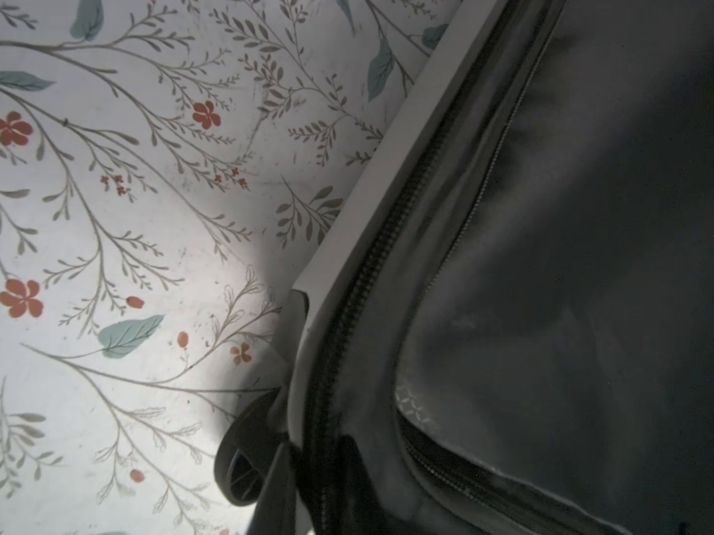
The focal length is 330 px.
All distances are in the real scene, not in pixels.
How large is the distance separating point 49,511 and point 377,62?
0.300m

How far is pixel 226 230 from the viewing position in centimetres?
17.9

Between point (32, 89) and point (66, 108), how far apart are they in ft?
0.051

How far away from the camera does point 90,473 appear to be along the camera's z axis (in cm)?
15.3

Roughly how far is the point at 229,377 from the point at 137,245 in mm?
84

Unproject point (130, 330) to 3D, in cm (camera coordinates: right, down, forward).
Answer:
(-12.0, 3.1, 15.9)

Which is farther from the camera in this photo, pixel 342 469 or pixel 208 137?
pixel 208 137

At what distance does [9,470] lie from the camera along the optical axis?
138 mm

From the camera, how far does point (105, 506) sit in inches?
6.13

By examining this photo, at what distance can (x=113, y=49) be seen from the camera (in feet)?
0.505

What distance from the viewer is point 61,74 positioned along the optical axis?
14.5 cm

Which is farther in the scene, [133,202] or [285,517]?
[133,202]

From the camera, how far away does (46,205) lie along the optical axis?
0.143 meters

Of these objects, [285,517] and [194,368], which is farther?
[194,368]

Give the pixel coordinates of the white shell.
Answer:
(378, 180)

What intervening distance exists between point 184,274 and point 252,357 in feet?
0.193

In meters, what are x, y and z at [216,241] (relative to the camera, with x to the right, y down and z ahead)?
(-0.080, -0.014, 0.177)

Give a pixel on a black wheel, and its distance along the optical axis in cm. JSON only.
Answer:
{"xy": [242, 464], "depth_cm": 16.7}

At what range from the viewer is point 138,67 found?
0.159m
